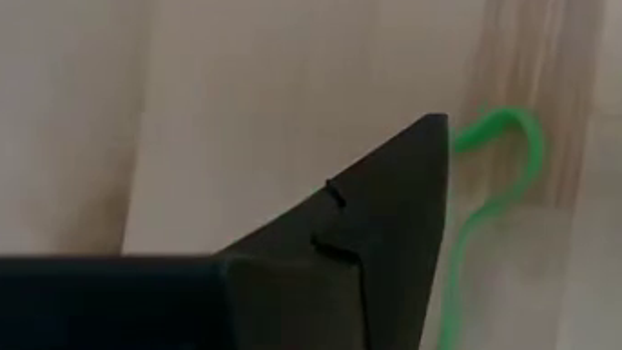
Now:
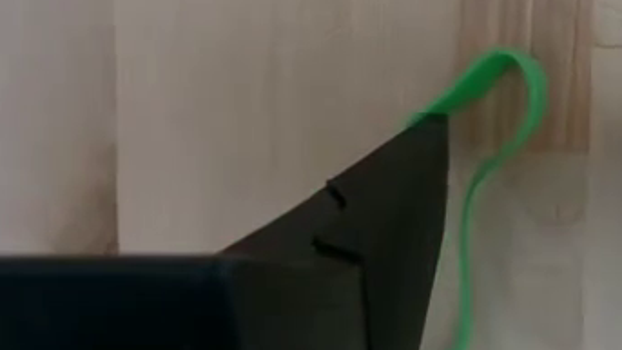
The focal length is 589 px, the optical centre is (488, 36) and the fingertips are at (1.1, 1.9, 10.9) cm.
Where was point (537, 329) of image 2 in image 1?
out of view
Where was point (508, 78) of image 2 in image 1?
[509, 135]
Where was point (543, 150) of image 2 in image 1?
[534, 205]
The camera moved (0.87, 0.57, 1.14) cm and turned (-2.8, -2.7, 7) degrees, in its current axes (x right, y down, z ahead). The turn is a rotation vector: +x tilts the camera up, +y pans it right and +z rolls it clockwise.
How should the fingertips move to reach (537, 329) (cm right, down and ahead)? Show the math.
Match in image 1: out of view, so can't triangulate
Depth: about 11.5 cm
Right of the camera = (x - centre x) * depth / focal length = (537 - 488) * 11.5 / 589 = 1.0 cm
Down from the camera = (y - centre y) * depth / focal length = (329 - 36) * 11.5 / 589 = 5.7 cm
Offset = (right, down, depth) - fingertips = (1.0, 5.7, 11.5) - (1.1, 1.9, 10.9) = (-0.1, 3.8, 0.6) cm
Between the fingers? no
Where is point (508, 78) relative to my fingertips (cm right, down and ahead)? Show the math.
Match in image 1: (509, 135)
Lens distortion: small
Corrected for the turn = (509, 135) rotated by (2.8, 2.7, -7) degrees = (547, 101)
Parallax in x = 547 - 508 = 39 px
Pixels from centre = 547 - 488 = 59 px
Depth = (focal length * move right - pixels from centre * move ahead) / parallax = (589 * 0.87 - 59 * 1.14) / 39 = (512.43 - 67.26) / 39 = 445.17 / 39 = 11.4 cm
Right of the camera = (x - centre x) * depth / focal length = (508 - 488) * 11.4 / 589 = 0.4 cm
Down from the camera = (y - centre y) * depth / focal length = (78 - 36) * 11.4 / 589 = 0.8 cm
Offset = (right, down, depth) - fingertips = (0.4, 0.8, 11.4) - (1.1, 1.9, 10.9) = (-0.7, -1.1, 0.5) cm
Between the fingers? maybe
